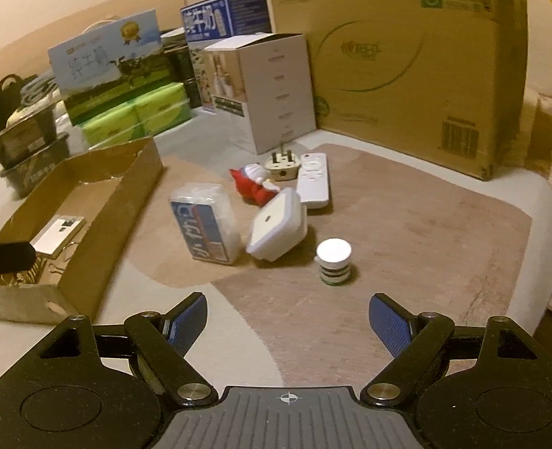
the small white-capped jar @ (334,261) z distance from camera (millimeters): 276
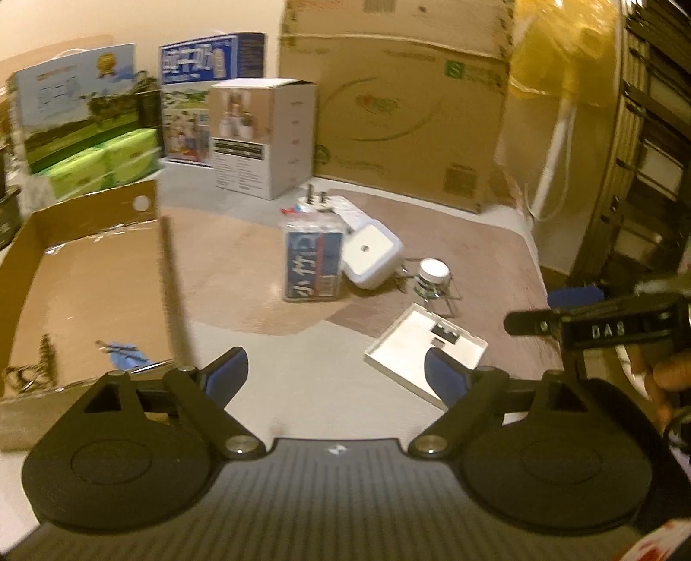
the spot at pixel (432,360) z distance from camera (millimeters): 127
